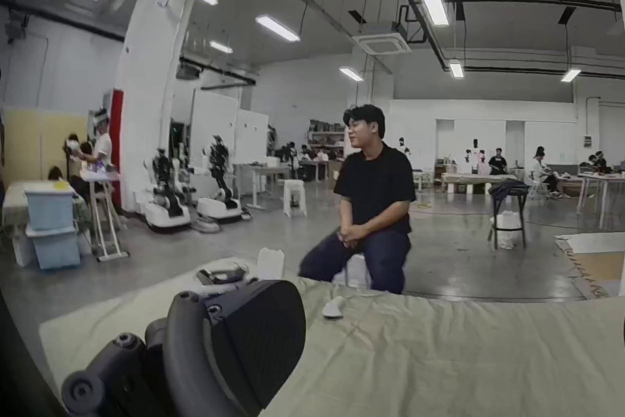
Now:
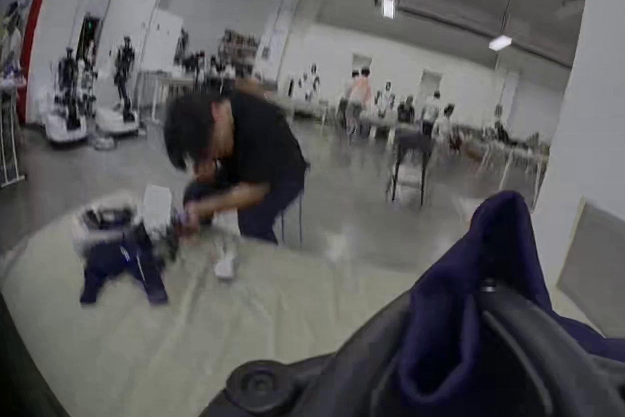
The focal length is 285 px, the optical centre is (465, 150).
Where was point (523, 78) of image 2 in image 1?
[602, 103]
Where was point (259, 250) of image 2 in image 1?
[363, 294]
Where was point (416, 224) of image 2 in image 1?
[521, 267]
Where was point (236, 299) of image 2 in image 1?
[341, 331]
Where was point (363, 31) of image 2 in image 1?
[439, 97]
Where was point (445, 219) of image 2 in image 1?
[551, 256]
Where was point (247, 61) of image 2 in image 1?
[337, 145]
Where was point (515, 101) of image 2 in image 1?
[601, 128]
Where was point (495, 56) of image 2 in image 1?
[570, 89]
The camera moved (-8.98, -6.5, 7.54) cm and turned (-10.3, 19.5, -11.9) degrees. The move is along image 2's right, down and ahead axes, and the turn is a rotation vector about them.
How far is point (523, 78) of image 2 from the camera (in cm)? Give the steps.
Match in image 1: (602, 103)
Lens distortion: too large to triangulate
Depth by eye ~ 909.7 cm
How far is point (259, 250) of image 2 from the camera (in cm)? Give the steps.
Match in image 1: (363, 294)
Lens distortion: too large to triangulate
Depth by eye ~ 75.7 cm
